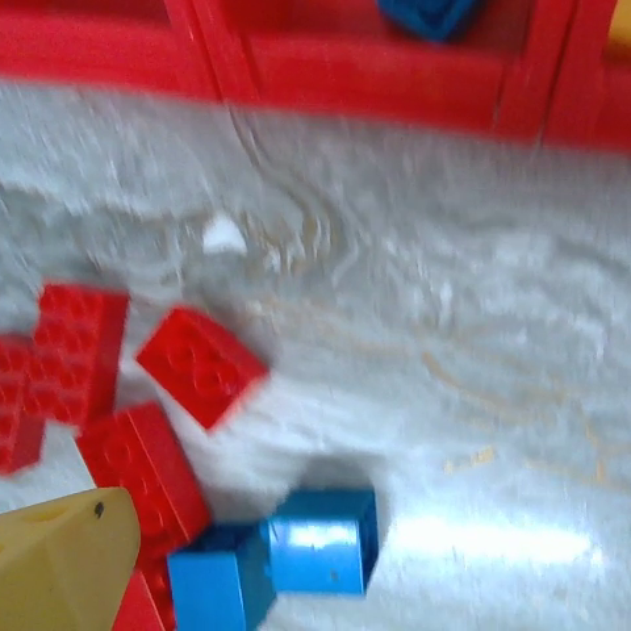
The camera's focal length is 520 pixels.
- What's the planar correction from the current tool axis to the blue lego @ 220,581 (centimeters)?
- It's 6.8 centimeters left and 11.5 centimeters down in the gripper's frame.
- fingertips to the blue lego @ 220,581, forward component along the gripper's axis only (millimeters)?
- I'd say 73 millimeters.
